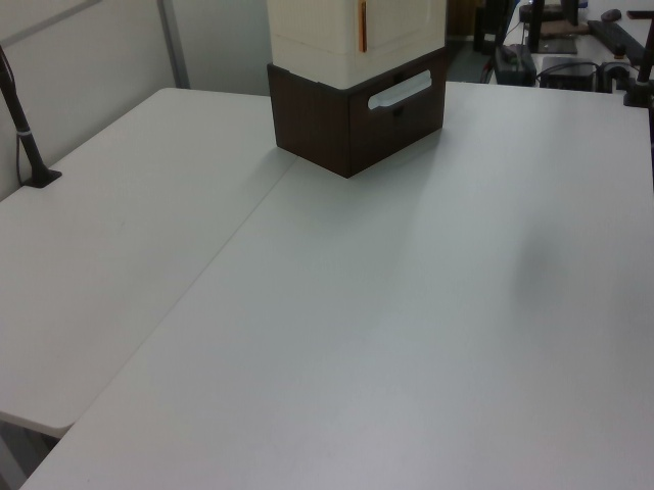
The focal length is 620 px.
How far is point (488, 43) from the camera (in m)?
1.001
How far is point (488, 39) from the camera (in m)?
1.000
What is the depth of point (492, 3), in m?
0.955
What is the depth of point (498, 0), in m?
0.950
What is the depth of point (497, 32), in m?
0.970
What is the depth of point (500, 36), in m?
1.085
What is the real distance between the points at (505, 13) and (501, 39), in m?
0.105
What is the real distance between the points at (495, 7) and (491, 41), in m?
0.057
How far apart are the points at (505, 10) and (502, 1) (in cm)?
4.0
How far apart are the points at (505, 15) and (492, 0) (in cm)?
4.3
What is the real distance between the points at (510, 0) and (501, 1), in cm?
4.7
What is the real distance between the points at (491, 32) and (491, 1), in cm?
4.6
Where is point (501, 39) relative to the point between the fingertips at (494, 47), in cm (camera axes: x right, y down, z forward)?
2.0, -2.4, 3.0
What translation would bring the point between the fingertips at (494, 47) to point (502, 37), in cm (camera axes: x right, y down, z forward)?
2.2, -2.6, 2.7
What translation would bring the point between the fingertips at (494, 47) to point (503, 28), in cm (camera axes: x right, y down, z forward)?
2.1, -3.9, 1.9
